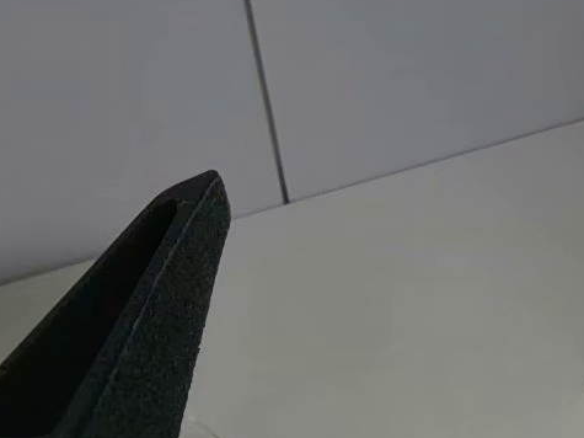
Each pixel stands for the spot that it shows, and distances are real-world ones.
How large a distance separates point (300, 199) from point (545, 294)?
0.158m

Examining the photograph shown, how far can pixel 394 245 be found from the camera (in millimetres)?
453

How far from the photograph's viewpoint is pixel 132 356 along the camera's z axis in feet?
0.301

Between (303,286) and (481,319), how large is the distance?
0.099m

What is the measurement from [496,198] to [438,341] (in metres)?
0.109

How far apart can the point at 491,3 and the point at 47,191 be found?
0.249 meters

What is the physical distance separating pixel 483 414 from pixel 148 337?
30.6 centimetres

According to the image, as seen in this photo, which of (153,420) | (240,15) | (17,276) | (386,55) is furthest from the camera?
(17,276)

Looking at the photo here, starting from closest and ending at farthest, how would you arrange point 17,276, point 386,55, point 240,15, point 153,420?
1. point 153,420
2. point 240,15
3. point 386,55
4. point 17,276

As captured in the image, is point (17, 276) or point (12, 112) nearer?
point (12, 112)

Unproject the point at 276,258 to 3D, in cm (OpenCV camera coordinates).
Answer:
(-0.7, 2.2, 45.9)

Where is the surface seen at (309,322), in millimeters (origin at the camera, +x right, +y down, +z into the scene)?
(10, 55, 425)

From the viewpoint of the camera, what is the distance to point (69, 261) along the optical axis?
46.9 centimetres

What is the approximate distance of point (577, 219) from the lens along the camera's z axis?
445 millimetres

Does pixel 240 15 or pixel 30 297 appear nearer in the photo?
pixel 240 15

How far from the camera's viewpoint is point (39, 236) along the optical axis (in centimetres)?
45.3

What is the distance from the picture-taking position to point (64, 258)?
46.8 cm

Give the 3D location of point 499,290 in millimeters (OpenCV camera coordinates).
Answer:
(112, 39, 420)

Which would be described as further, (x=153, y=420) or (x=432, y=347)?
(x=432, y=347)

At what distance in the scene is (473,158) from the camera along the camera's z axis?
1.617 ft

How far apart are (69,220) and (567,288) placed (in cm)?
26.6

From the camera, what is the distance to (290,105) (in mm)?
436

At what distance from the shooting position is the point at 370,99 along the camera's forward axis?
448mm
